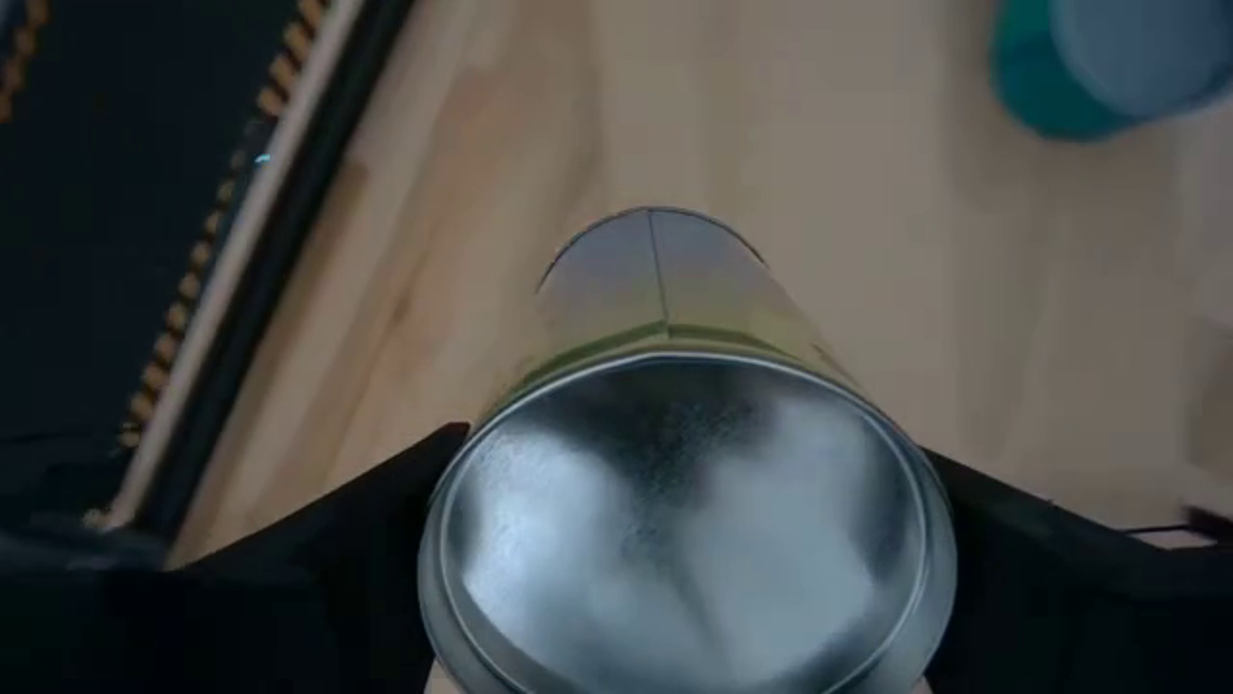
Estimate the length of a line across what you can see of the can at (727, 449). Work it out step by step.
True span ≈ 5.5 cm
Endpoints: (460, 451), (917, 449)
Apparent span = √((917 − 460)² + (451 − 449)²) = 457 px
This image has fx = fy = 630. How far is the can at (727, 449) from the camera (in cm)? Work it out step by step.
Depth = focal length × true span / apparent span = 630 × 5.5 / 457 = 7.6 cm
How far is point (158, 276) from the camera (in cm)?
36.1
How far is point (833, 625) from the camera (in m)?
0.083
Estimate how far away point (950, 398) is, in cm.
22.1
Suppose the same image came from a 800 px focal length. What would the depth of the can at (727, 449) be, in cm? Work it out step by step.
Depth = focal length × true span / apparent span = 800 × 5.5 / 457 = 9.6 cm
